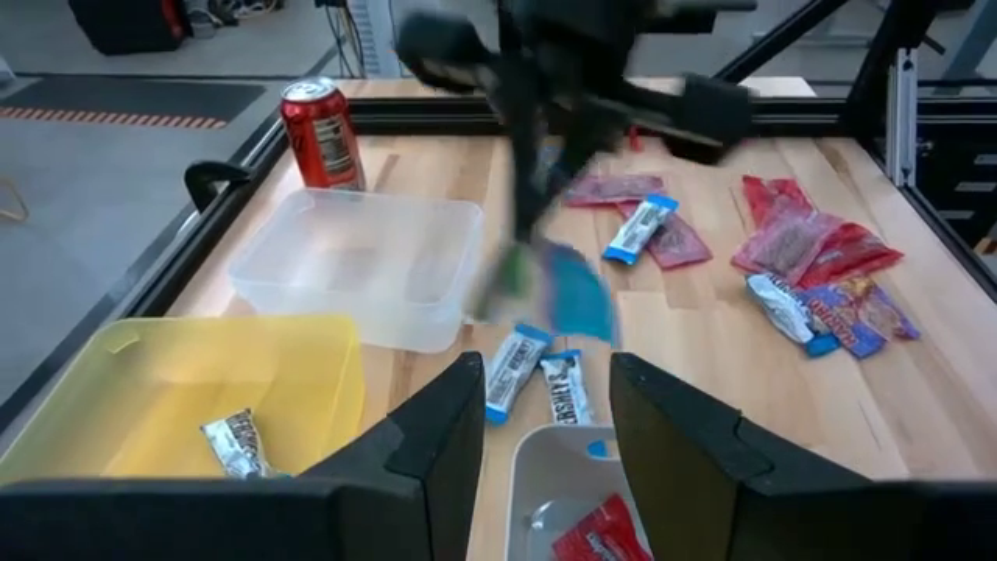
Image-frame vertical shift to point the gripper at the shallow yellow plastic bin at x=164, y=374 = down
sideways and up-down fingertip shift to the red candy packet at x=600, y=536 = 4.6 centimeters right, 18.2 centimeters down
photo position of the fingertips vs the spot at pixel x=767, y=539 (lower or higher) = higher
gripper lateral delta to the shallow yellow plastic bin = 27.2 centimeters left
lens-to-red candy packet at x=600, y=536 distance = 29.3 centimeters
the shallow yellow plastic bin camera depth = 38.6 centimeters
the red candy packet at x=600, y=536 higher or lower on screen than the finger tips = lower
